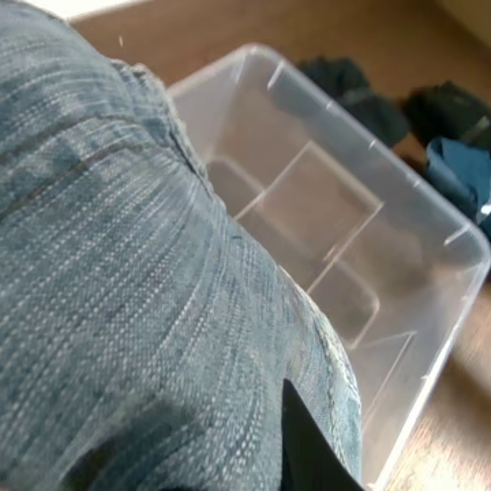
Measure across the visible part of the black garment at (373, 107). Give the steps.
Actual size ≈ 15.7 cm
Opposite edges: (318, 59), (404, 134)
Size in pixels = sqrt((404 - 318)^2 + (134 - 59)^2) = 114 px
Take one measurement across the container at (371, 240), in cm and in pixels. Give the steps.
Actual size ≈ 30.3 cm
Opposite edges: (264, 46), (434, 381)
Size in pixels = sqrt((434 - 264)^2 + (381 - 46)^2) = 376 px
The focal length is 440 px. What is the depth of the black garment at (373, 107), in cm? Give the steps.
Distance from the camera = focal length * actual size / size in pixels = 440 * 15.7 / 114 = 60.6 cm
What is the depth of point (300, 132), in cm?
42.1
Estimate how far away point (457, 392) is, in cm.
46.6
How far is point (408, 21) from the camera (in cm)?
81.6
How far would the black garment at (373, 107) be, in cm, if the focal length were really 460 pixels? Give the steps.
Distance from the camera = focal length * actual size / size in pixels = 460 * 15.7 / 114 = 63.4 cm
